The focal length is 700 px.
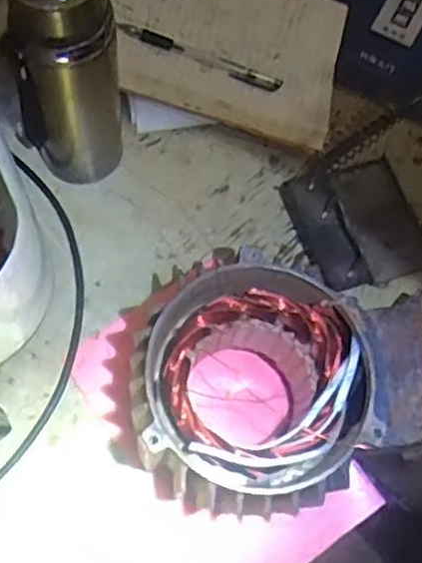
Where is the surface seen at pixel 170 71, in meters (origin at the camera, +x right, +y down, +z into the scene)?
(-0.037, -0.191, 0.629)

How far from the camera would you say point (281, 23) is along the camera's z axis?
2.216ft

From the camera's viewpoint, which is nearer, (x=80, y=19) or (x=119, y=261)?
(x=80, y=19)

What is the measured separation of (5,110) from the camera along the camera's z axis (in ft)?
2.02

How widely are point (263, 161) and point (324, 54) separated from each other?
0.13 metres

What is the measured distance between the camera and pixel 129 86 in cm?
62.1

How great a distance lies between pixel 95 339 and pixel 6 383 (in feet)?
0.26

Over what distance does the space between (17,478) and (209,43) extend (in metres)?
0.41

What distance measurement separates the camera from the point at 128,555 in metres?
0.54

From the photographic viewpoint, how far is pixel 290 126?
64.4 cm

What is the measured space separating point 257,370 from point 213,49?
29.8cm

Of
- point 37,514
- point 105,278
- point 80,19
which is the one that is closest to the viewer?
point 80,19

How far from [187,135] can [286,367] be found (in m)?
0.24

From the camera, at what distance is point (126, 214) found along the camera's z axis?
2.064 ft

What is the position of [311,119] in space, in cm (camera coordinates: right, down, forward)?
(9.4, -15.2, 65.4)

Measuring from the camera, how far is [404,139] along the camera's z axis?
66.5 cm

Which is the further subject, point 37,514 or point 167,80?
point 167,80

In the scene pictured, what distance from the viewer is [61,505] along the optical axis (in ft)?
1.79

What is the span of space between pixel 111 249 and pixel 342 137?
0.22 meters

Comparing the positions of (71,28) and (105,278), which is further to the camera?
(105,278)

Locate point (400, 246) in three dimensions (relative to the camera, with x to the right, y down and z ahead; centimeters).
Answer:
(16.6, -3.2, 62.7)

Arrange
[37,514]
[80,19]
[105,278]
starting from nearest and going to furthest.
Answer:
[80,19] < [37,514] < [105,278]

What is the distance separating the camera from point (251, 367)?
586 mm
